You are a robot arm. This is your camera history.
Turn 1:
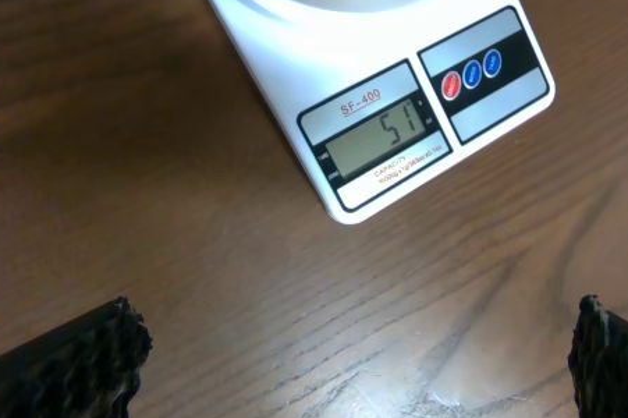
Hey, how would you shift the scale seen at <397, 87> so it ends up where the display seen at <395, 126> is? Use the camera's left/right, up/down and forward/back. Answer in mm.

Left by 1 millimeter / down by 20 millimeters / back by 1 millimeter.

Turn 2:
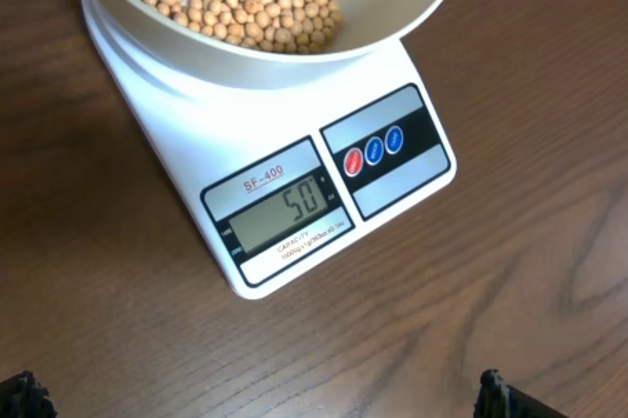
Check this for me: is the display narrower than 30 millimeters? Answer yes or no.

Yes.

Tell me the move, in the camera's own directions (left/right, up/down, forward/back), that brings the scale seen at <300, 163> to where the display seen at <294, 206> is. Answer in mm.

Left by 3 millimeters / down by 22 millimeters / back by 1 millimeter.

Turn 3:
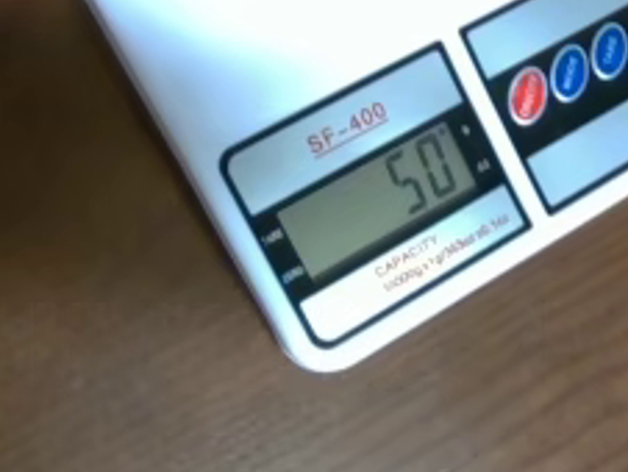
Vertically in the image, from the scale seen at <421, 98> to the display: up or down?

Down.

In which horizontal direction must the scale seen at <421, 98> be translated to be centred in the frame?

Left.

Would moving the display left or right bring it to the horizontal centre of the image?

Left.

